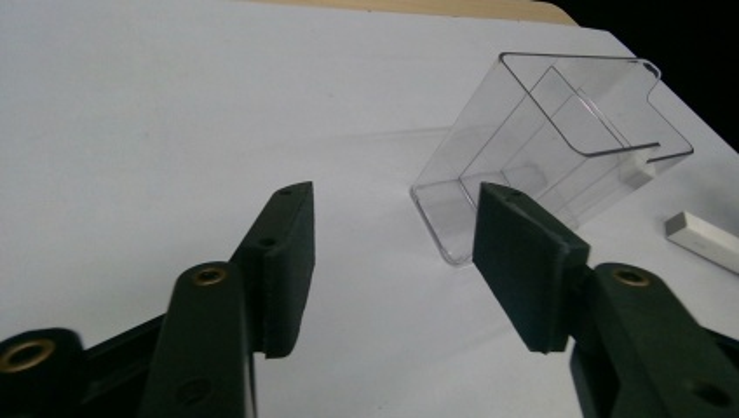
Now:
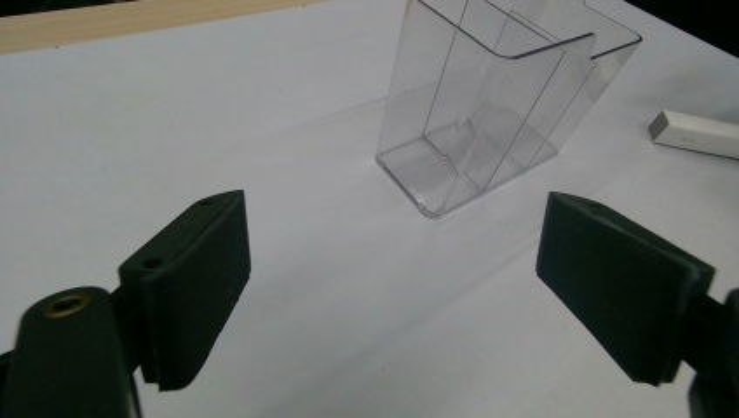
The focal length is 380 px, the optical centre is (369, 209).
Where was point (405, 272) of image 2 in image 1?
[416, 313]
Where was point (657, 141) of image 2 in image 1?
[671, 239]
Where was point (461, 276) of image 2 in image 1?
[467, 329]
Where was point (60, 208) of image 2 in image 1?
[99, 165]
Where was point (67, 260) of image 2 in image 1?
[97, 222]
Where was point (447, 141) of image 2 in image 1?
hidden
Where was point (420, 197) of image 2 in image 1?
[445, 241]
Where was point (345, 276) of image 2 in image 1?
[361, 303]
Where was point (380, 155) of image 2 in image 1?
[416, 189]
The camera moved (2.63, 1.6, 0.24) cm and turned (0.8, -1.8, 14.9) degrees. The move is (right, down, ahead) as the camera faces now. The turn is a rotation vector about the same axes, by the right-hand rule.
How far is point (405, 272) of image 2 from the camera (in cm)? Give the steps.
In image 1: (416, 313)
Lens distortion: small
Corrected for the turn = (416, 313) rotated by (-0.8, 1.8, -14.9) degrees = (454, 302)
Shift in x = 454 - 405 = 49 px
Pixels from centre = 454 - 369 = 85 px
Depth = (focal length * move right - pixels from centre * move ahead) / shift = (380 * 2.63 - 85 * 0.24) / 49 = (999.4 - 20.4) / 49 = 979 / 49 = 20.0 cm
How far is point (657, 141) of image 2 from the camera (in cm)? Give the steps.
In image 1: (671, 239)
Lens distortion: small
Corrected for the turn = (671, 239) rotated by (-0.8, 1.8, -14.9) degrees = (689, 163)
Shift in x = 689 - 657 = 32 px
Pixels from centre = 689 - 369 = 320 px
Depth = (focal length * move right - pixels from centre * move ahead) / shift = (380 * 2.63 - 320 * 0.24) / 32 = (999.4 - 76.8) / 32 = 922.6 / 32 = 28.8 cm
